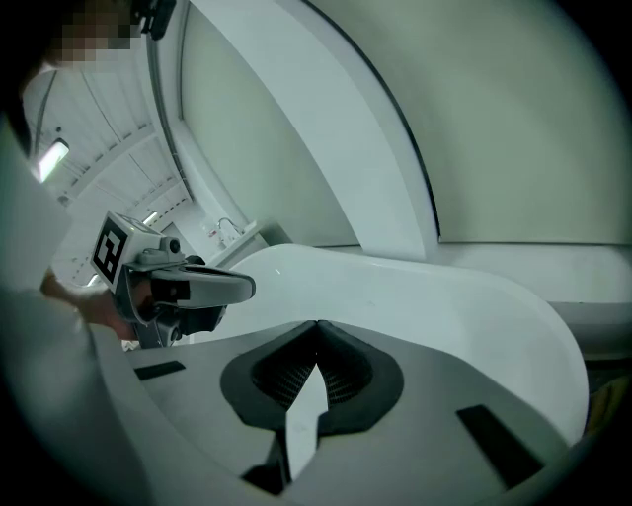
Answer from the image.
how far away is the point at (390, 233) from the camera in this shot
0.388 m

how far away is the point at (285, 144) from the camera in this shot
0.622 m

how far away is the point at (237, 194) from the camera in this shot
1.473 m

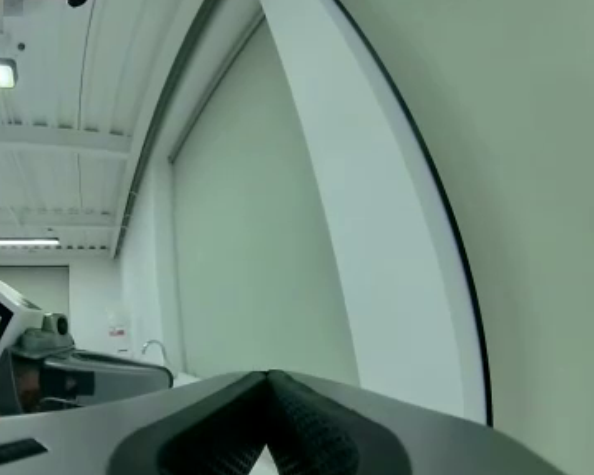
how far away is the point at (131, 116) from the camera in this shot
1.911 m

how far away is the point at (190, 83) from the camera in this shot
1.485 m

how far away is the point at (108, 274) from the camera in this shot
4.621 m

